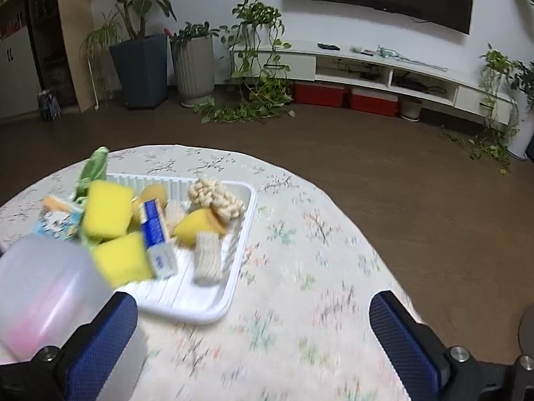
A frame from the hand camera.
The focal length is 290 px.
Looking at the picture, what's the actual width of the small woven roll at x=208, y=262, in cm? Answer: 2.9 centimeters.
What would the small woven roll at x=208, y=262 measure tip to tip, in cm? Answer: 5.5 centimeters.
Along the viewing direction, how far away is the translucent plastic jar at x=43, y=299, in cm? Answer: 12.8 centimeters.
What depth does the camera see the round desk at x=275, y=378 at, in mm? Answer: 210 millimeters.
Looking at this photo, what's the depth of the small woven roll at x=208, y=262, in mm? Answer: 279 millimeters.
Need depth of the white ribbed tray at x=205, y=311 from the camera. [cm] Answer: 22.9 centimeters.
